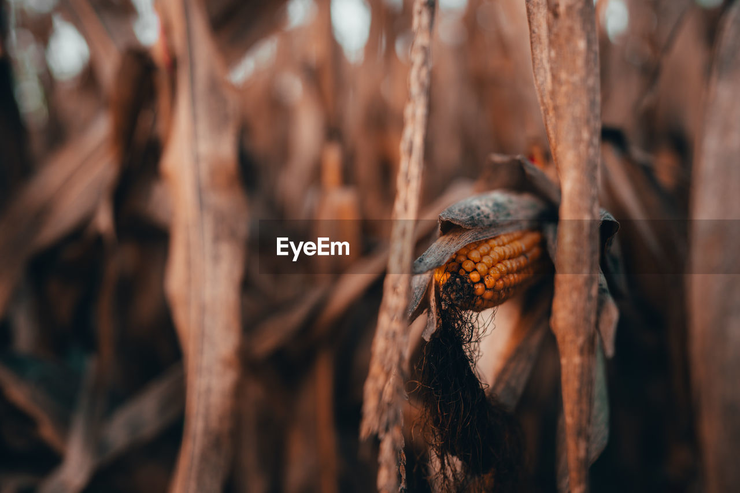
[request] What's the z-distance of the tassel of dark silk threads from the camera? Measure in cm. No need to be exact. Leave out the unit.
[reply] 32
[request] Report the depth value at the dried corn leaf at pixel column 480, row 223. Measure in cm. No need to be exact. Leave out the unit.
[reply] 34
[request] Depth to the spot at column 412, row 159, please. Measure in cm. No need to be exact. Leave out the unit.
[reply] 31
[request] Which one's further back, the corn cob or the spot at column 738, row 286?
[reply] spot at column 738, row 286
